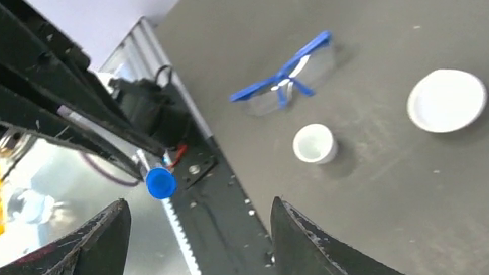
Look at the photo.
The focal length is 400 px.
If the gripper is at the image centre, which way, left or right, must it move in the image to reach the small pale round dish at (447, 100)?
right
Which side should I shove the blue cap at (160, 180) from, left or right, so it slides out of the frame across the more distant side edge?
left
